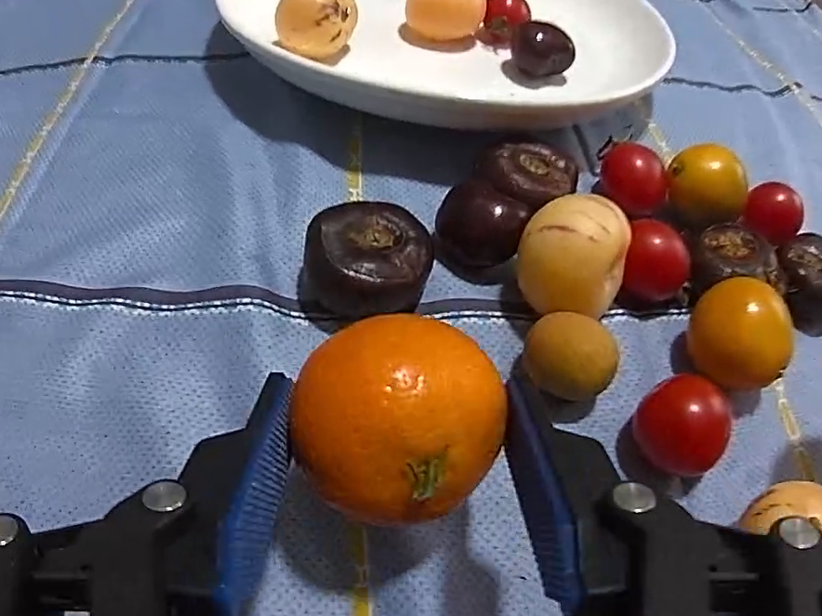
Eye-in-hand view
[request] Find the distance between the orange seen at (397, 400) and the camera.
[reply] 3.9 in
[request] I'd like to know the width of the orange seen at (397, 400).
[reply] 1.7 in
